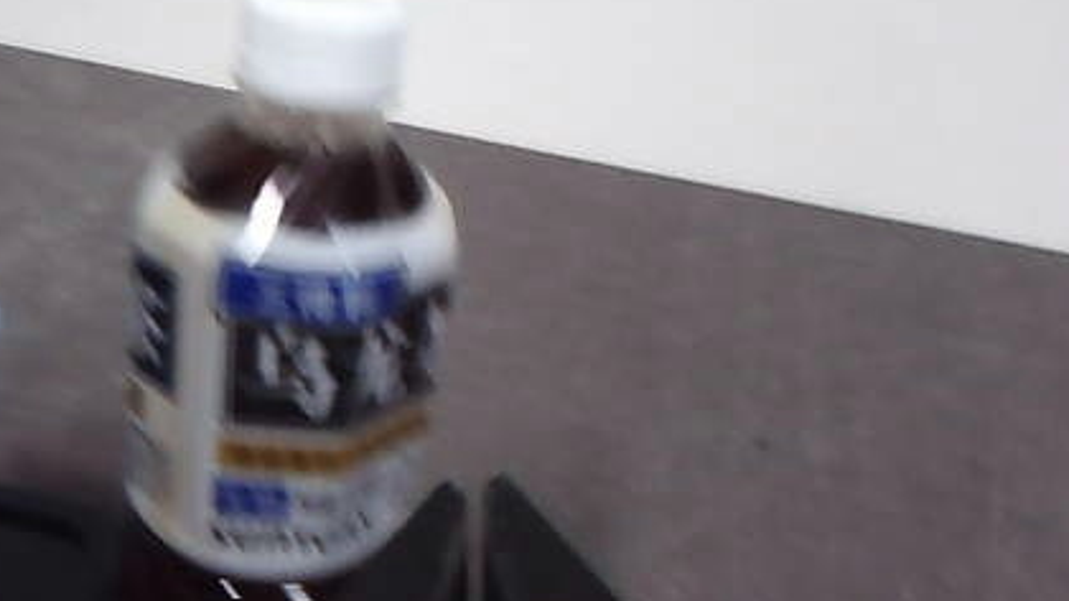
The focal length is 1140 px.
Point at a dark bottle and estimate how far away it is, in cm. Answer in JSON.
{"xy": [291, 240], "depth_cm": 19.8}
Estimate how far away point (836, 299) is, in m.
0.61
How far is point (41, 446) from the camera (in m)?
0.41
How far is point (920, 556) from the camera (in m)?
0.42
